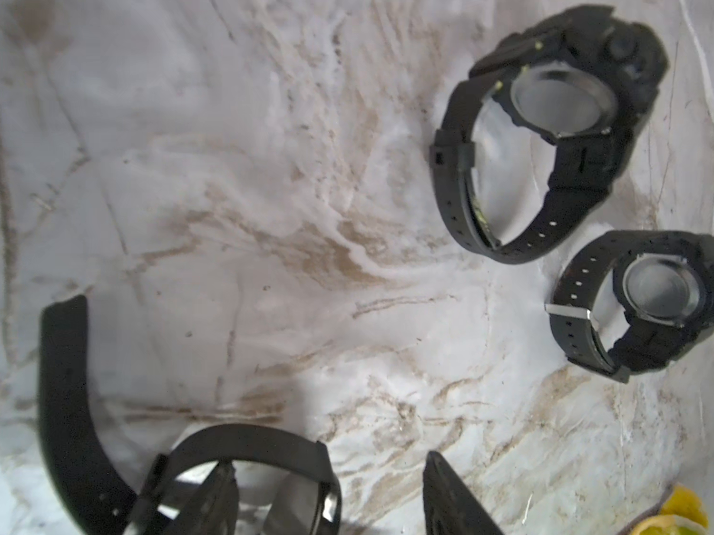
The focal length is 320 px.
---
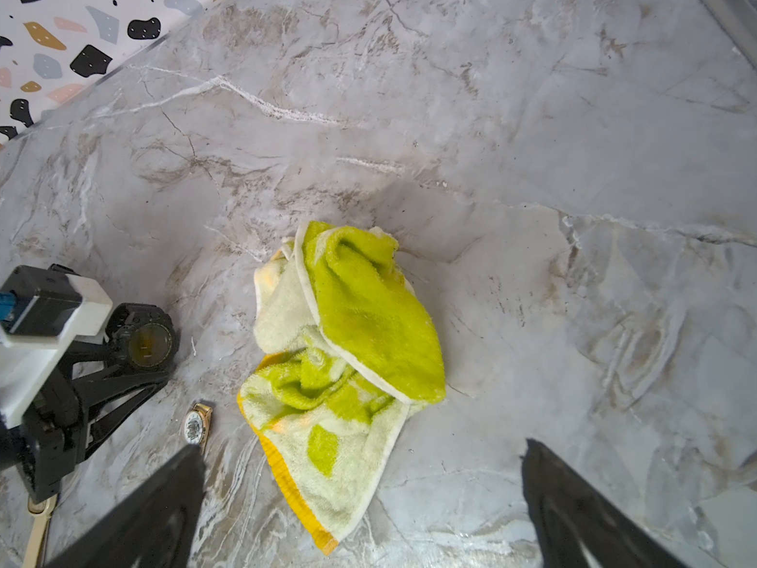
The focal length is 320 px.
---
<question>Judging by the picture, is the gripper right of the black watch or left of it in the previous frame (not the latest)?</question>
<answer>left</answer>
